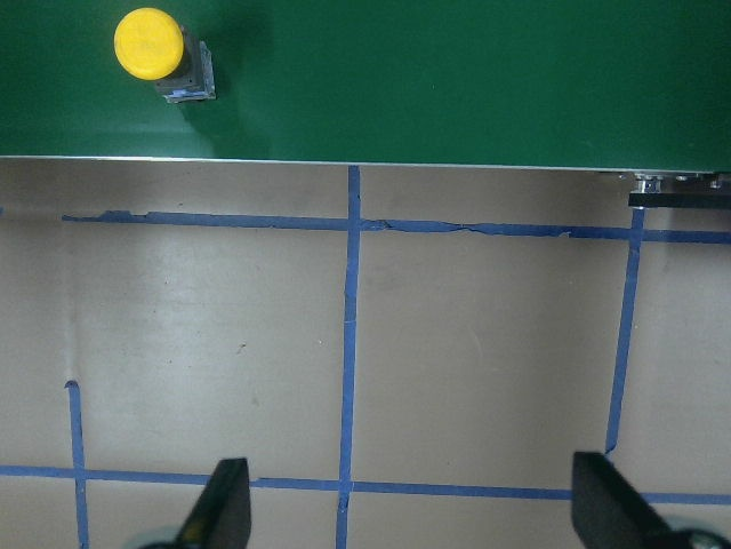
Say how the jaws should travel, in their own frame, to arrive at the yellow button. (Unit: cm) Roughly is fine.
left: 14, then up: 18, then forward: 16
